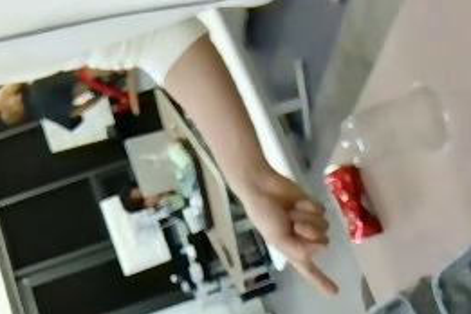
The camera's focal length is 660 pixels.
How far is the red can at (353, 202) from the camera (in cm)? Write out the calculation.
Actual size ≈ 11.7 cm
Edges: (338, 167), (368, 236)
Apparent size = √((368 − 338)² + (236 − 167)²) = 75 px
Depth = focal length × actual size / apparent size = 660 × 11.7 / 75 = 103.0 cm
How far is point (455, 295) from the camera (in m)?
0.677
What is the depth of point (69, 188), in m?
5.598
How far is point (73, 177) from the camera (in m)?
5.580
